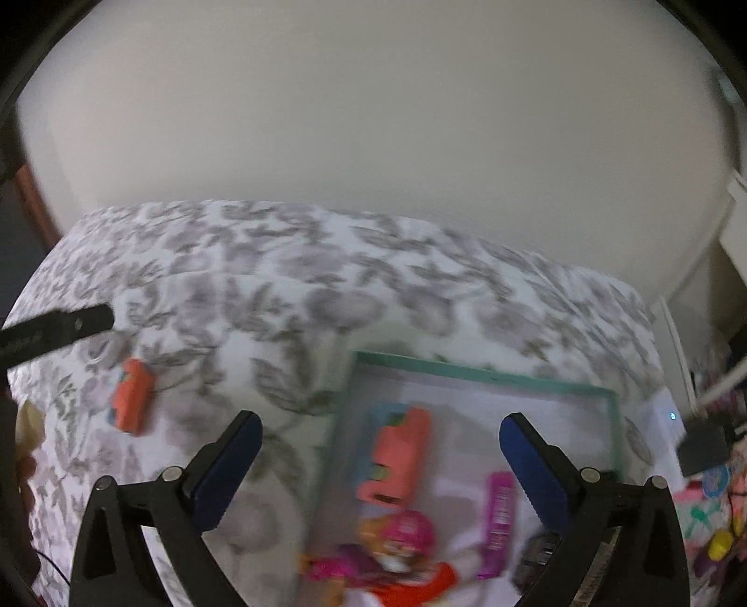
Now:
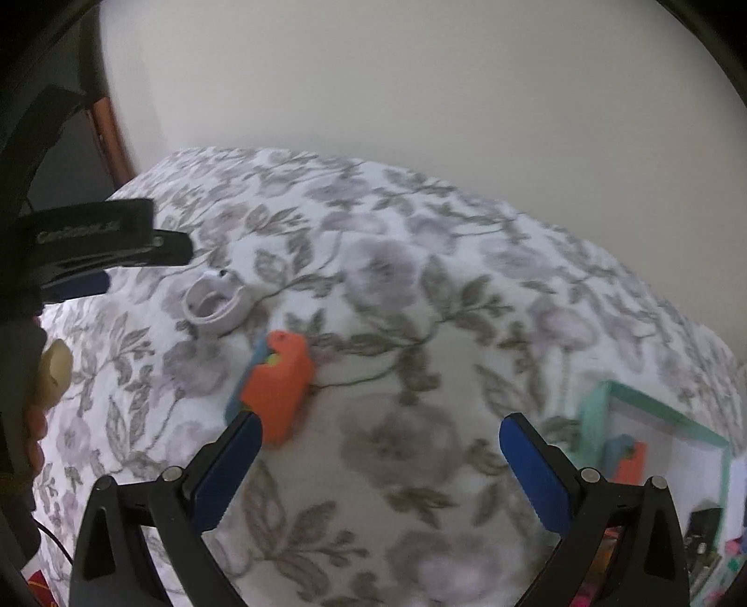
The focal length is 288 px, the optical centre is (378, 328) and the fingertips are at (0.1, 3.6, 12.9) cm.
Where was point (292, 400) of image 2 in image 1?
[139, 404]
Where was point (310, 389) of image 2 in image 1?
[151, 395]
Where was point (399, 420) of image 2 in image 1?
[198, 407]
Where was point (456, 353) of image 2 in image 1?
[239, 351]
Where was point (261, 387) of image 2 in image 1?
[120, 396]
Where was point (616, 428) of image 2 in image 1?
[380, 395]
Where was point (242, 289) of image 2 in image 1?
[114, 334]
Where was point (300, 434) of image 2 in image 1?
[146, 426]
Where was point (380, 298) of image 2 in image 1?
[194, 321]
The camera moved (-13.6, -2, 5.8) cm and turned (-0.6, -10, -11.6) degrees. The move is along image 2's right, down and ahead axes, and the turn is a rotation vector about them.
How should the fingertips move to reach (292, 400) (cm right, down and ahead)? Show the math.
Same point in image 1: (139, 404)
Lens distortion: too large to triangulate
Depth by eye ≈ 16.0 cm
Right of the camera ≈ -5.0 cm
Down from the camera ≈ 4.2 cm
From the fingertips = (right, down, depth) − fingertips = (-5.0, 4.2, 16.0) − (0.1, 3.6, 12.9) = (-5.1, 0.6, 3.1) cm
Between the fingers? no
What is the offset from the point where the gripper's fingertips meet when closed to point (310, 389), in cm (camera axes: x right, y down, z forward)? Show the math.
Same point in image 1: (151, 395)
Lens distortion: too large to triangulate
Depth by eye ≈ 17.6 cm
Right of the camera ≈ -4.3 cm
Down from the camera ≈ 3.9 cm
From the fingertips = (right, down, depth) − fingertips = (-4.3, 3.9, 17.6) − (0.1, 3.6, 12.9) = (-4.4, 0.3, 4.7) cm
Between the fingers? no
